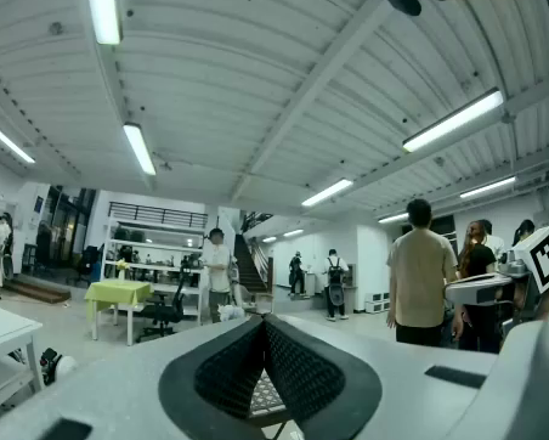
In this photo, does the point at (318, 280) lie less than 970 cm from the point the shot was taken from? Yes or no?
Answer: yes
